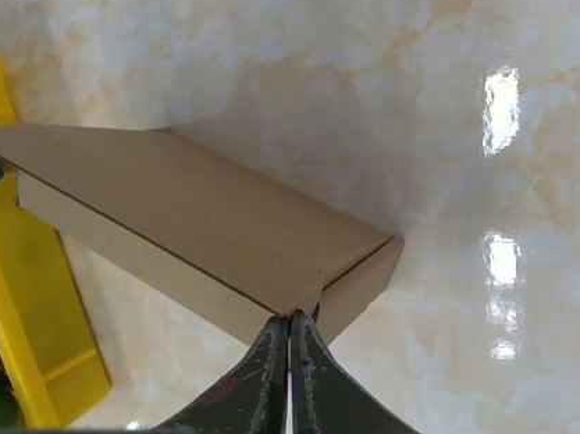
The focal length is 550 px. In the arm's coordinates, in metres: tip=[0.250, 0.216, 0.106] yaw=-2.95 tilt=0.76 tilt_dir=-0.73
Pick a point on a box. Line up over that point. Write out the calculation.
Box: at (194, 219)
Going straight down, the gripper lands at: (341, 288)
Gap right in the picture ≈ -0.048 m
Gap up in the picture ≈ 0.020 m
Picture right, in the arm's axes = (cos(yaw), sin(yaw)) = (cos(-2.95), sin(-2.95)) = (-0.982, -0.190)
Picture up, in the arm's axes = (-sin(yaw), cos(yaw)) = (0.190, -0.982)
Move = gap right × picture right + gap up × picture up = -0.048 × (-0.982, -0.190) + 0.020 × (0.190, -0.982) = (0.051, -0.011) m
Target = tip + move = (0.250, 0.216) + (0.051, -0.011) = (0.301, 0.205) m
Length of the move = √(0.051² + (-0.011)²) = 0.052 m
Lined up to begin with (within 0.02 m)? 0.052 ≥ 0.02, so no
